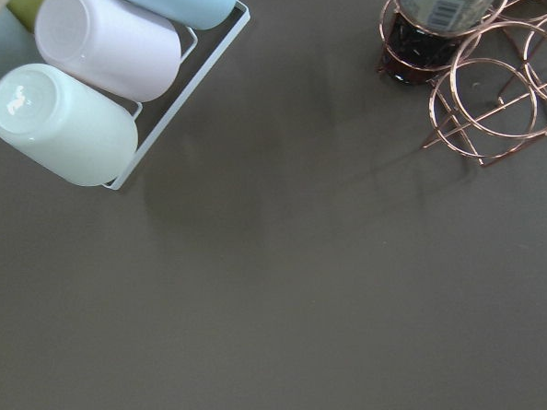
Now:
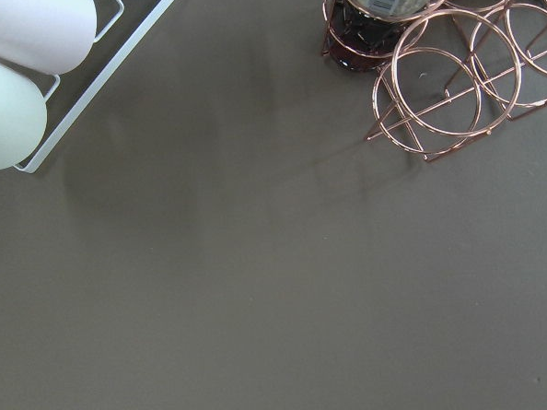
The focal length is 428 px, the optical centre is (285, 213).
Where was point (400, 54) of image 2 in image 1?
[458, 65]
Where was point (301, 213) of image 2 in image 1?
[362, 220]
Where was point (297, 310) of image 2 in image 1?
[362, 312]
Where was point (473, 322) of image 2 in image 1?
[538, 323]
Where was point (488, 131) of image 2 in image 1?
[546, 132]
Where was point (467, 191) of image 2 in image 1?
[526, 194]
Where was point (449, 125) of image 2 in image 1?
[505, 130]
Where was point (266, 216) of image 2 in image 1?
[329, 224]
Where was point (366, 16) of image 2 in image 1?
[424, 33]
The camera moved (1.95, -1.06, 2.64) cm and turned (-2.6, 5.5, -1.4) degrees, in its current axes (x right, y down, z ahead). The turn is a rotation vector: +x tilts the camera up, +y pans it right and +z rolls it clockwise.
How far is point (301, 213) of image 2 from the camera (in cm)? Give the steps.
Match in image 1: (362, 220)
Lens distortion: small
Without the rotation = (362, 220) rotated by (2.6, -5.5, 1.4) degrees = (320, 202)
Shift in x = 320 - 301 = 19 px
Pixels from centre = 320 - 285 = 35 px
Depth = (focal length × move right - pixels from centre × move ahead) / shift = (428 × 1.95 - 35 × 2.64) / 19 = (834.6 - 92.4) / 19 = 742.2 / 19 = 39.1 cm
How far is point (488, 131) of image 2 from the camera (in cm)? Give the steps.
Match in image 1: (546, 132)
Lens distortion: small
Without the rotation = (546, 132) rotated by (2.6, -5.5, 1.4) degrees = (497, 122)
Shift in x = 497 - 488 = 9 px, too small to triangulate
Depth ≈ 28.5 cm
